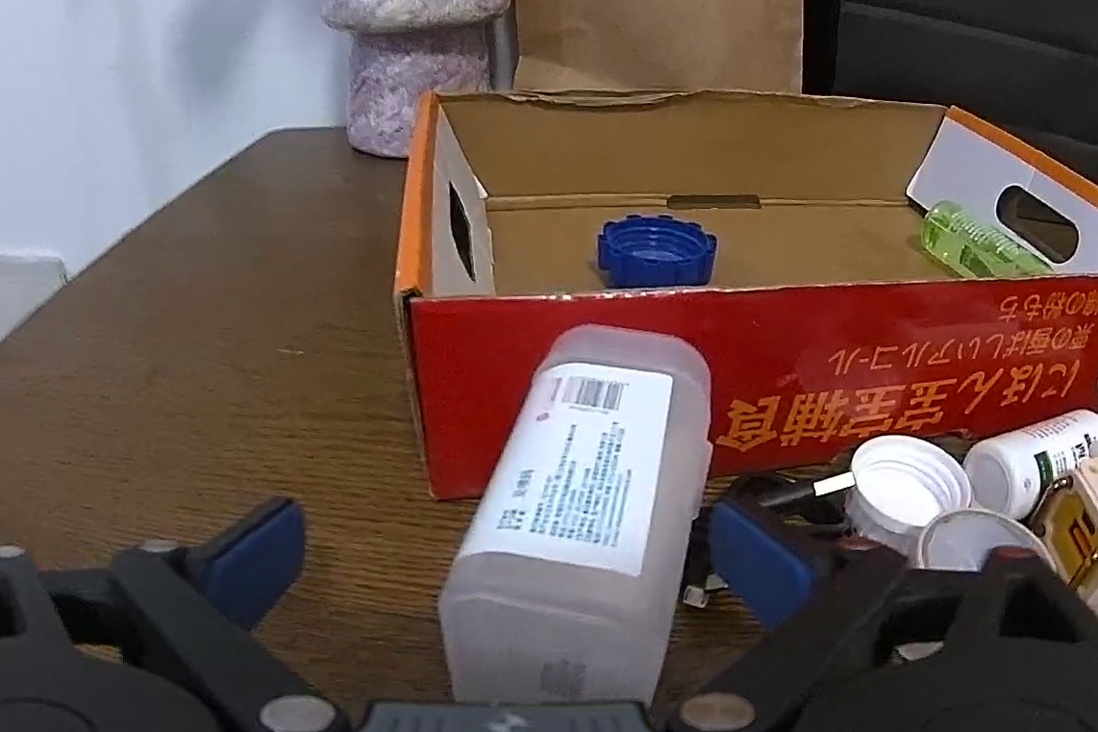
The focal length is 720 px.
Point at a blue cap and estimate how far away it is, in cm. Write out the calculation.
Location: (657, 252)
Endpoints: (597, 253), (716, 249)
Span in pixels = √((716 − 597)² + (253 − 249)²) = 119 px
True span ≈ 5.4 cm
Distance from the camera = focal length × true span ÷ span in pixels = 720 × 5.4 ÷ 119 = 32.7 cm
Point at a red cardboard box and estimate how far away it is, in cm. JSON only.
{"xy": [804, 380], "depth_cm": 19.7}
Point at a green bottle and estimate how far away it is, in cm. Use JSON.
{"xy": [982, 245], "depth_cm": 30.6}
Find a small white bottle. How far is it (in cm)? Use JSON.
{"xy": [1054, 452], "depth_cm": 17.7}
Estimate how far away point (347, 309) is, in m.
0.32
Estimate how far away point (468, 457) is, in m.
0.20
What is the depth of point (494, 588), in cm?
11.1
